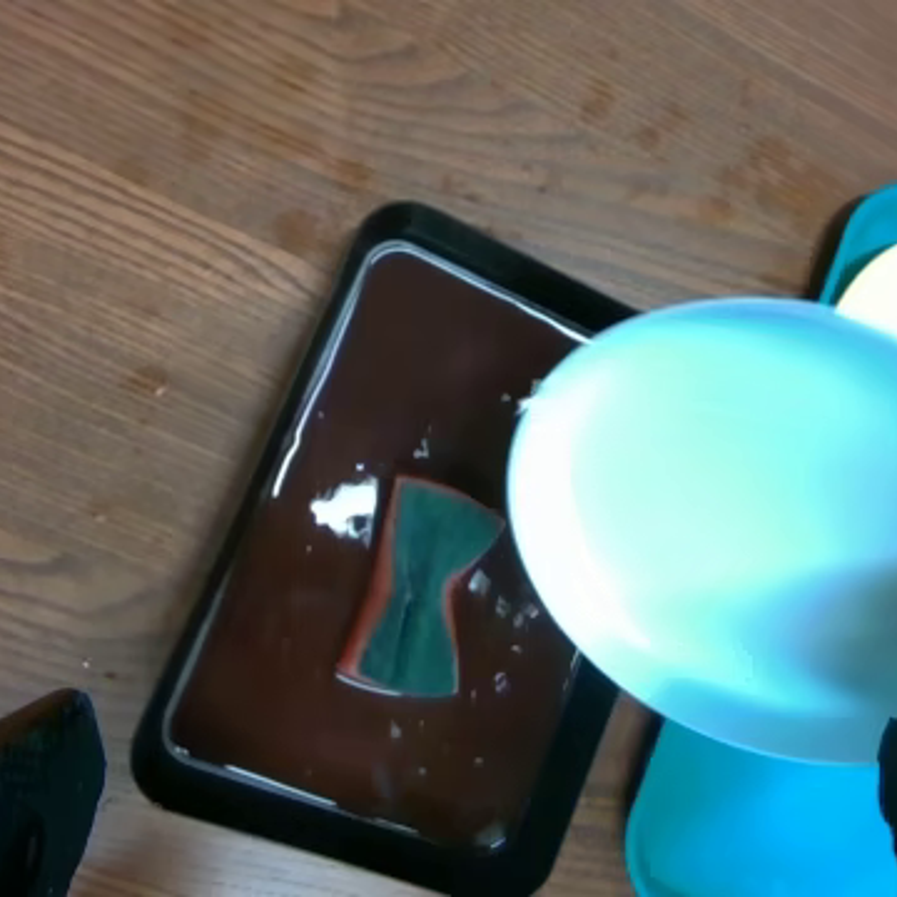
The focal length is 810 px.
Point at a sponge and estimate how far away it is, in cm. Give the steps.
Pixel: (444, 526)
Edge pixels: (392, 693), (455, 491)
Size in pixels = √((455 - 392)² + (693 - 491)²) = 212 px
True size ≈ 9.8 cm
Depth = focal length × true size / size in pixels = 810 × 9.8 / 212 = 37.4 cm
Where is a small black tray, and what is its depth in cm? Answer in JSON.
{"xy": [394, 845], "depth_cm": 36.9}
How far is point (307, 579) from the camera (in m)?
0.367
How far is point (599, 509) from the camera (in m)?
0.297
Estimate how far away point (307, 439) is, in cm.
36.9
